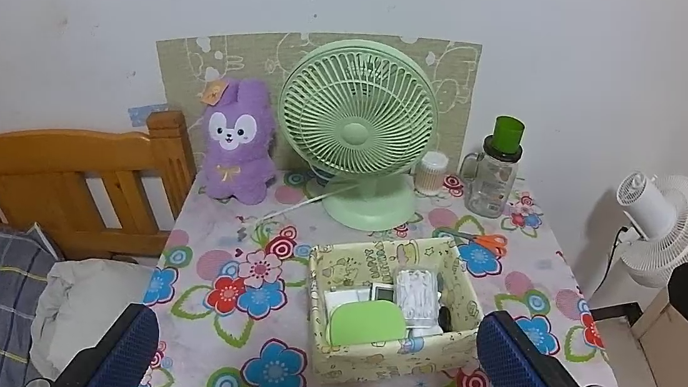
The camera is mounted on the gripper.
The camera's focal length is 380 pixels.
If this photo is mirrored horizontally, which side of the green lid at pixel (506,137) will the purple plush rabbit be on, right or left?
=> Right
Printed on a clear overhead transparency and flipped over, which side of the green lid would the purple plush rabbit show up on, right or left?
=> Right
